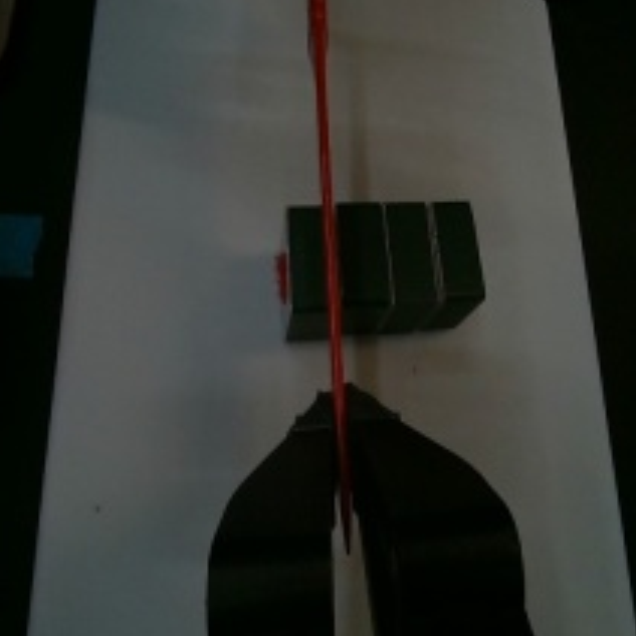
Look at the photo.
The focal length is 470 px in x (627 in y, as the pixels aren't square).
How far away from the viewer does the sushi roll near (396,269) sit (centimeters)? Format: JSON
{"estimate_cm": 19}
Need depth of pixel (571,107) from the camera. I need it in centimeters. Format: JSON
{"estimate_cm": 26}
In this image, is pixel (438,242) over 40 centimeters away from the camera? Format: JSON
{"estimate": false}
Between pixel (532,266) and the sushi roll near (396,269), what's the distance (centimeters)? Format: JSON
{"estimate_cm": 9}
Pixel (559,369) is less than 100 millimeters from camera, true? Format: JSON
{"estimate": false}
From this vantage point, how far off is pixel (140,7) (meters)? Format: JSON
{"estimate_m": 0.25}
